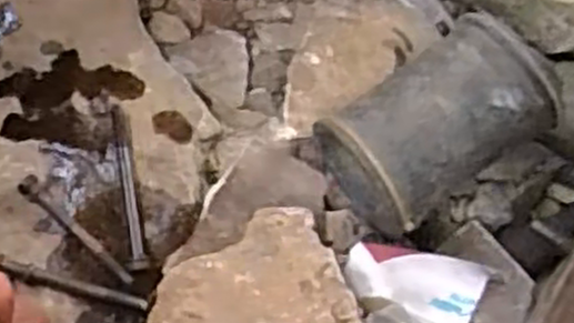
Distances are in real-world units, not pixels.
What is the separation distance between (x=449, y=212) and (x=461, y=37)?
10.5 centimetres

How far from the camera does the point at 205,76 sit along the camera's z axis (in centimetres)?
55.2

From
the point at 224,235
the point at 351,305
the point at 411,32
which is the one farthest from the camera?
the point at 411,32

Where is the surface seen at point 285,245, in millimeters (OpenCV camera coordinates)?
(-1, 46, 483)

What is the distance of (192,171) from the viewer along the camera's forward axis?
52.0 centimetres

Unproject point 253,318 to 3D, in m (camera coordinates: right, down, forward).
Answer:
(-0.017, 0.082, 0.461)

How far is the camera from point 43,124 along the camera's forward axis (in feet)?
1.701

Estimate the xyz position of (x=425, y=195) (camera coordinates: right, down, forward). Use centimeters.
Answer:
(7.5, 1.9, 48.4)

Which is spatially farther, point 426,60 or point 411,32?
point 411,32

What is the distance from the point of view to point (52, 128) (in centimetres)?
51.9

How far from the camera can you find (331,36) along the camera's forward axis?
22.00 inches

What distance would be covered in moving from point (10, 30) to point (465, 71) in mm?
280

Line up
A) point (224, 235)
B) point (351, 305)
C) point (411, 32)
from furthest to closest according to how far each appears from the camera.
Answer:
point (411, 32) > point (224, 235) > point (351, 305)

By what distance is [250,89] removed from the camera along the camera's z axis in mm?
554

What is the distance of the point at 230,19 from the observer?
583 mm

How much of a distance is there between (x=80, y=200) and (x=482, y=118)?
229mm

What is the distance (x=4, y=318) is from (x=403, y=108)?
238mm

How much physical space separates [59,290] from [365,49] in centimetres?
23.7

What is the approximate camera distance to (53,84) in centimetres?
53.2

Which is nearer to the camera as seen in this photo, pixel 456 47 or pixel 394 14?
pixel 456 47

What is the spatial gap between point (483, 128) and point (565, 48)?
0.335 feet

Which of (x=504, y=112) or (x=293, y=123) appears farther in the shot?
(x=293, y=123)

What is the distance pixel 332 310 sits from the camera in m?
0.452
